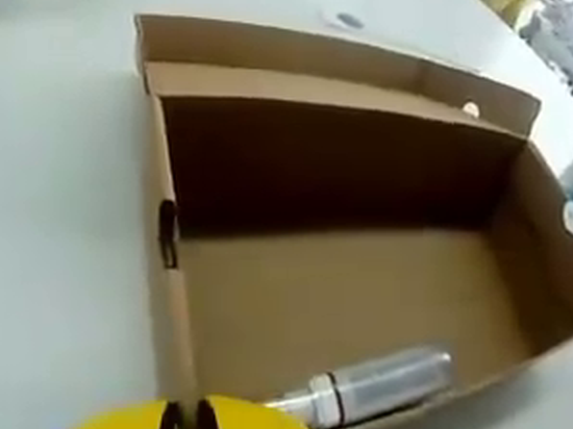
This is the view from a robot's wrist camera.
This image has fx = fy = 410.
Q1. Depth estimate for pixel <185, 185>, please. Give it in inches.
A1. 8.7 in.

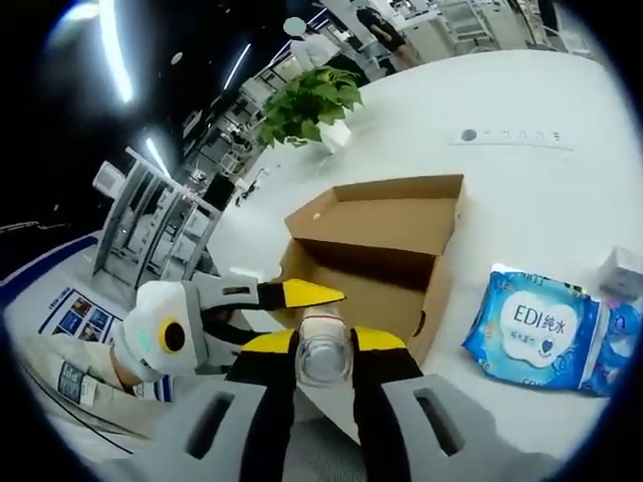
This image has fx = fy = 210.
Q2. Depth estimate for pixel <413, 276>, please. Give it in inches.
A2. 10.8 in.

